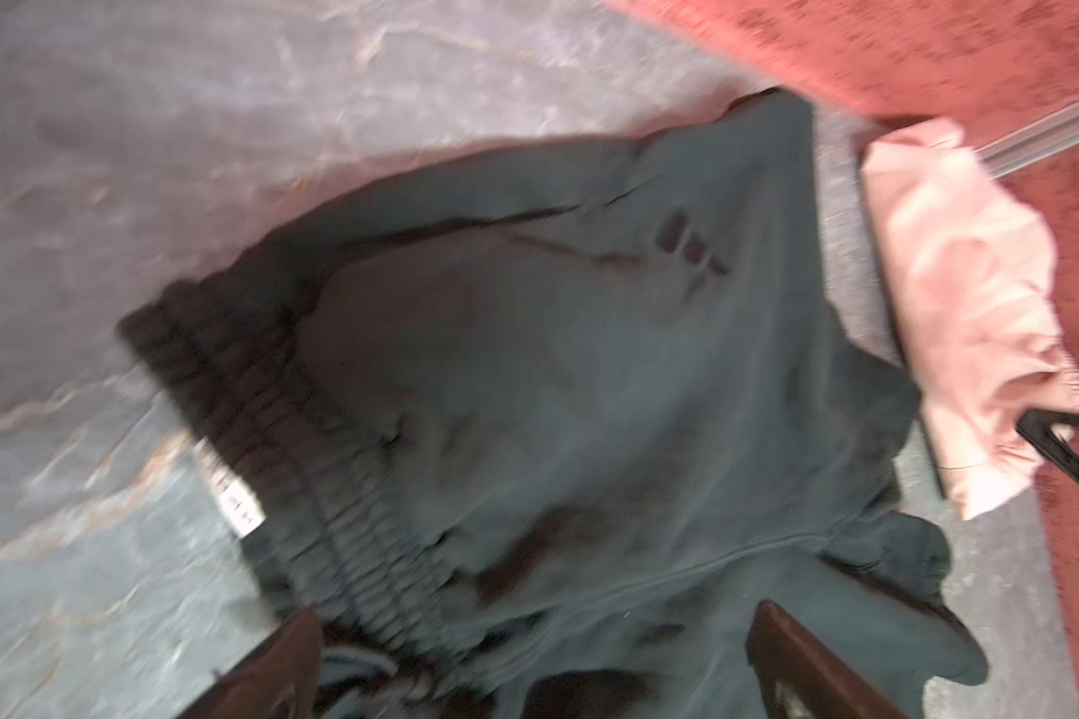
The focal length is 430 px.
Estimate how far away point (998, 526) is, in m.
0.455
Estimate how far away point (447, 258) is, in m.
0.189
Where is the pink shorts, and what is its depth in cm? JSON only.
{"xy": [965, 301], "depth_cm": 42.8}
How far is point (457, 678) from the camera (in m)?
0.174
